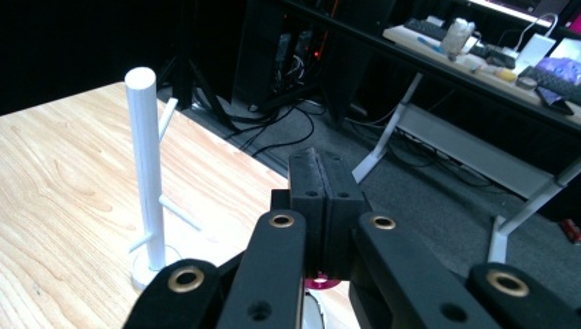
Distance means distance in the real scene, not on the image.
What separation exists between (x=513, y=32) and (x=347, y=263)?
5.371 feet

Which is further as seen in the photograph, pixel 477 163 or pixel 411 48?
pixel 477 163

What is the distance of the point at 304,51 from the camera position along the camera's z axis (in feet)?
5.981

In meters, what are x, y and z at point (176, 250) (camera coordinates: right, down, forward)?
(-0.145, 0.110, 0.379)

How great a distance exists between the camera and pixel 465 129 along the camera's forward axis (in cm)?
141.9

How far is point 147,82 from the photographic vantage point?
203mm

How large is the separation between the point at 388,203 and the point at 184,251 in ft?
4.098

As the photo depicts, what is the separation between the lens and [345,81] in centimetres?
166.5

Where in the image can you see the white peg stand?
(147, 170)

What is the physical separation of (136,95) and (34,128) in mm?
439

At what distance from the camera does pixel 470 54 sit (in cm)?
105.4

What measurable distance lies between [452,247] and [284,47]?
4.350ft

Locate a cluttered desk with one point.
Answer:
[493,47]

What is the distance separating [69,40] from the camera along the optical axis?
3.515 feet

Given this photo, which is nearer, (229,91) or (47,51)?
(47,51)

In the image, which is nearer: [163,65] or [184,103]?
[163,65]

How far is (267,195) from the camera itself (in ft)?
1.634

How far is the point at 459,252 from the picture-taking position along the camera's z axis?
52.72 inches

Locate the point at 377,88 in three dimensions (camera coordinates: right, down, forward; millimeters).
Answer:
(561, -486, 1909)
